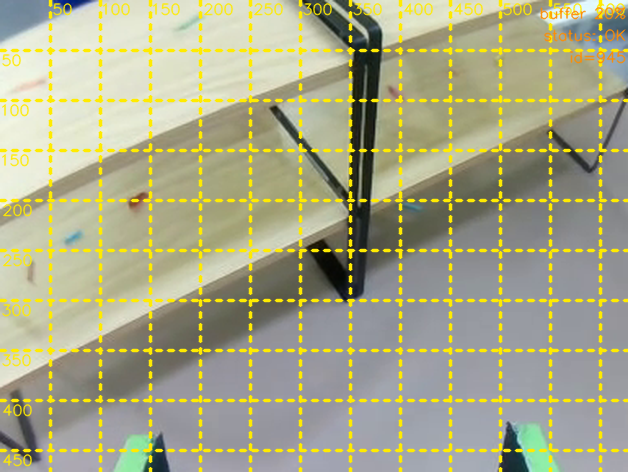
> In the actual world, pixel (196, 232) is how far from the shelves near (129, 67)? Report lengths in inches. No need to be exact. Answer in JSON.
{"result_in": 7}
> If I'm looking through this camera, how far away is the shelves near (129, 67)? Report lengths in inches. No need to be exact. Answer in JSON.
{"result_in": 16}
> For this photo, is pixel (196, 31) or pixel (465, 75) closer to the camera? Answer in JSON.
{"result": "pixel (196, 31)"}
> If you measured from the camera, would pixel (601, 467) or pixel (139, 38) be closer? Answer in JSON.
{"result": "pixel (139, 38)"}
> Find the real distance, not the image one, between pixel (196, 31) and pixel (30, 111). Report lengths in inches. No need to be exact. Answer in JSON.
{"result_in": 5}
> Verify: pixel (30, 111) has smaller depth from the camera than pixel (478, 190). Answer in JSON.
{"result": true}
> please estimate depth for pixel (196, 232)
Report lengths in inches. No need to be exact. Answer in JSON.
{"result_in": 21}
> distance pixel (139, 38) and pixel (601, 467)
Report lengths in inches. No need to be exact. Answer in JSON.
{"result_in": 24}
